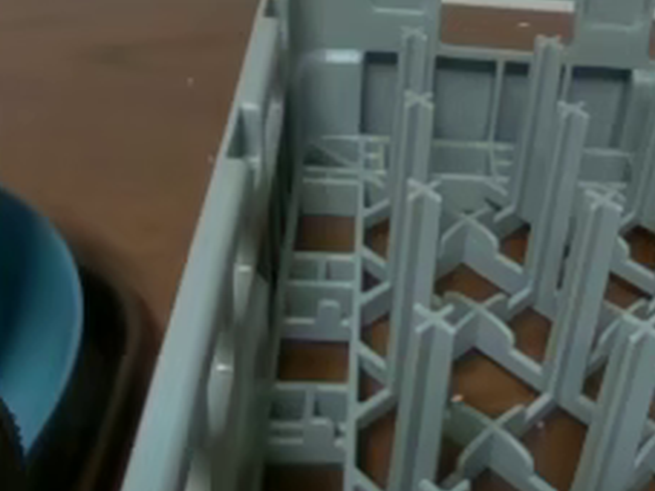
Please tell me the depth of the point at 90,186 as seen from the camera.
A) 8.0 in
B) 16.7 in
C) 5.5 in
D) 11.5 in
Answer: B
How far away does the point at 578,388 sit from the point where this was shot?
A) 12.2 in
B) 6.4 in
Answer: A
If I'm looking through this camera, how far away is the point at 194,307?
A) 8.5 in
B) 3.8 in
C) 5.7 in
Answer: A
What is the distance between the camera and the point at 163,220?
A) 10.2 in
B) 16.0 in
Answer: B
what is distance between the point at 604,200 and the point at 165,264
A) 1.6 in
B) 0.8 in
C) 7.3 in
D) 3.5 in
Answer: C
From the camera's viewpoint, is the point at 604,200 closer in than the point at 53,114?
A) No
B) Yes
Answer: B
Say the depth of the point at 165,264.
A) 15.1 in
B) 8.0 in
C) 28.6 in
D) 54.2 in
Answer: A
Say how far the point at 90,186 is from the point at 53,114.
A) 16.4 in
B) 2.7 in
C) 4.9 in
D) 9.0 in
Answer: B
